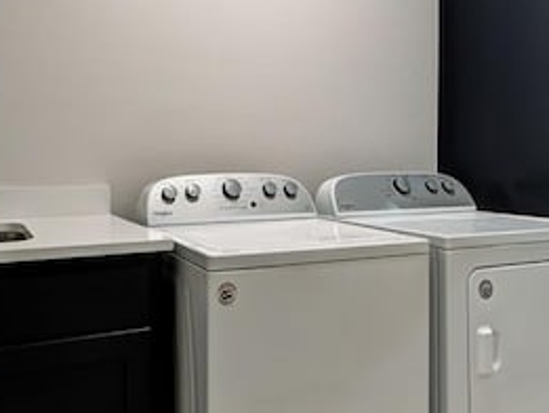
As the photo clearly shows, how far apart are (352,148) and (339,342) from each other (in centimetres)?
120

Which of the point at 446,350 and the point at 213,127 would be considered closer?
the point at 446,350

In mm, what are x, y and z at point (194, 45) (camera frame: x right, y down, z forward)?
(-314, -620, 2182)

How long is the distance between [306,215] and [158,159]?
1.91 ft

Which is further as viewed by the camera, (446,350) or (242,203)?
(242,203)

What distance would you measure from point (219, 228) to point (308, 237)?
31 centimetres

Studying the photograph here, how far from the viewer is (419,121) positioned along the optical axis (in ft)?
9.24

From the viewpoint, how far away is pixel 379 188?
93.8 inches

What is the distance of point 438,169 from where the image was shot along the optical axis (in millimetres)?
2879

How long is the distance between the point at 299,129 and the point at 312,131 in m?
0.06

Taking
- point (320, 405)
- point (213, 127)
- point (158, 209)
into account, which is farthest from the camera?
point (213, 127)

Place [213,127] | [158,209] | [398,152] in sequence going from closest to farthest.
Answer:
1. [158,209]
2. [213,127]
3. [398,152]

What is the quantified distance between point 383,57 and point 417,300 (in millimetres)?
1345

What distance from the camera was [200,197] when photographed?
200 centimetres

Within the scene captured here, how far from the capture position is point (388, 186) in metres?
2.41

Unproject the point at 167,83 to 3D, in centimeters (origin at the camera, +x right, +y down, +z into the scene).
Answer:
(-41, -46, 213)

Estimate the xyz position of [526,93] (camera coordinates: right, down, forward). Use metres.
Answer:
(0.94, -0.44, 2.43)

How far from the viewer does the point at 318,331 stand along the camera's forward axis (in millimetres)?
1555

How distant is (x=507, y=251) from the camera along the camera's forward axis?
1.86 meters

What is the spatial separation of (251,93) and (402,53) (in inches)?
32.2

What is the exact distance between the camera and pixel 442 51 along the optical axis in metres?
2.83

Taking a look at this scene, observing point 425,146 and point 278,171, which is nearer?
point 278,171

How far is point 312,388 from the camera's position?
1555 millimetres
